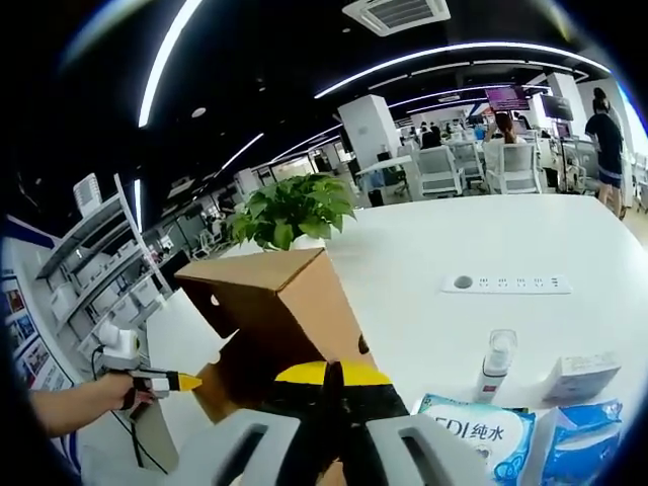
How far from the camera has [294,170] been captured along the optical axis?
5809mm

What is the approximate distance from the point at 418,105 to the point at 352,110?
7.608ft

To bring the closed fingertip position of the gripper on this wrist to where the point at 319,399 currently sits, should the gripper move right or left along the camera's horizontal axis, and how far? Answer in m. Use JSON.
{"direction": "left", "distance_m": 0.017}

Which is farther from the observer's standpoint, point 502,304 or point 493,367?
point 502,304

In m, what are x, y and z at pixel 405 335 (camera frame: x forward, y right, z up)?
(0.335, 0.122, -0.128)

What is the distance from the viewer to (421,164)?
2039mm

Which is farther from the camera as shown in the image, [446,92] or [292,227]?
[446,92]

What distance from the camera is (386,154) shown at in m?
4.534

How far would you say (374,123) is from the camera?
438.6 centimetres

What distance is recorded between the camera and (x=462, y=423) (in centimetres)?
12.8

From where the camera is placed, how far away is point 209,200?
5508mm

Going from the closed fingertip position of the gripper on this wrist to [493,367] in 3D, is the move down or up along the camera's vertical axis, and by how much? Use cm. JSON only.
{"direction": "down", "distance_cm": 4.3}

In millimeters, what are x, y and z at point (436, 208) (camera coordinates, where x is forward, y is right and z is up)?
(778, 417, 213)

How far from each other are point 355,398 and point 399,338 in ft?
0.970

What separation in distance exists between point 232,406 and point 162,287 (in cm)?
205.2

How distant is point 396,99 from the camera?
471.5 centimetres

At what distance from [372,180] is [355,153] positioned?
1362 mm

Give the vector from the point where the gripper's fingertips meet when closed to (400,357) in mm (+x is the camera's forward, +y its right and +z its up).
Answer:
(172, 93, -97)

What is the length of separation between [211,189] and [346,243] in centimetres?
639.4

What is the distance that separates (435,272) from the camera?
0.445 metres

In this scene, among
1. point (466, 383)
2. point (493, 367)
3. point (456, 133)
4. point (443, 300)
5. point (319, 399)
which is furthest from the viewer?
point (456, 133)

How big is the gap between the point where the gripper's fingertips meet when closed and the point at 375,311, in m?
0.304

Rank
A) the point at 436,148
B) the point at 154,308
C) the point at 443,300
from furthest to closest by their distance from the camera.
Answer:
the point at 436,148 > the point at 154,308 > the point at 443,300

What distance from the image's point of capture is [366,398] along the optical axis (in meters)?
0.070

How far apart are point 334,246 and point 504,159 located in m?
1.902

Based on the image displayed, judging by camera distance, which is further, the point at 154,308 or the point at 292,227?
the point at 154,308

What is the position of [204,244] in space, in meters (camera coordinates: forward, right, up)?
(4.448, -3.107, 0.387)
